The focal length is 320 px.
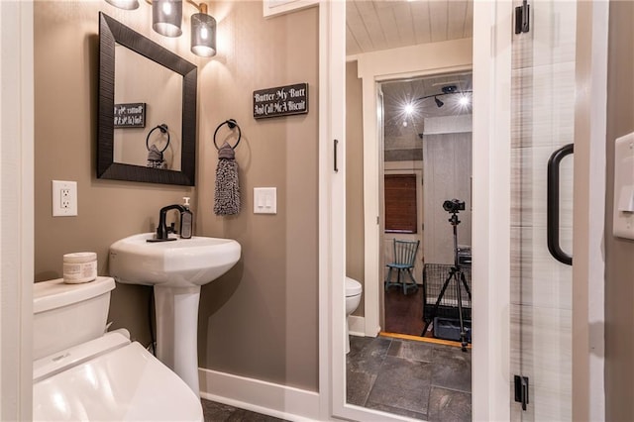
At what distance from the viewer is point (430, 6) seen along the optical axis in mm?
1919

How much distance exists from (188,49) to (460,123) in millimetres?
1548

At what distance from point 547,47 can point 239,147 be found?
1.42 m

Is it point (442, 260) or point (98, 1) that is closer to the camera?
point (98, 1)

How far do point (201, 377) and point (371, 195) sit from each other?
4.62ft

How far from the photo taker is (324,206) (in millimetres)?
1557

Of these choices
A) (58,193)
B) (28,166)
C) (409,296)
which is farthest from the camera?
(409,296)

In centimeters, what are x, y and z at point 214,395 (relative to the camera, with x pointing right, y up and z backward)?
(-56, -102, -177)

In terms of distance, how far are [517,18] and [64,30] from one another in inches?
68.3

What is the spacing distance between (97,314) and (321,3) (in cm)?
164

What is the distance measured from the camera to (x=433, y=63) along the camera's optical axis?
6.24 feet

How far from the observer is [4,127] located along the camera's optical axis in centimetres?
42

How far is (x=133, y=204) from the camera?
4.96 ft

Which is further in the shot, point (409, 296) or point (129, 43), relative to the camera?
point (409, 296)

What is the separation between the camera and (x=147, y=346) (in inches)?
64.2

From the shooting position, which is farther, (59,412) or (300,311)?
(300,311)

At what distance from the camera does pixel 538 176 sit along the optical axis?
125 cm

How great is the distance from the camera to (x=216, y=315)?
5.87ft

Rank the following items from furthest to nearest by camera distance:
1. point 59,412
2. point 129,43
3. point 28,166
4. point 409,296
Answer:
point 409,296
point 129,43
point 59,412
point 28,166

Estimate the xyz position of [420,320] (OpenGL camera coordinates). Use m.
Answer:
(0.65, -0.68, -2.01)

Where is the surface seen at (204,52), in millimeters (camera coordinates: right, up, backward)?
(-602, 852, -1725)

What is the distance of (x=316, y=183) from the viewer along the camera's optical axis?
1.58 metres

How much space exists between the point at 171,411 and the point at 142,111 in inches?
50.6
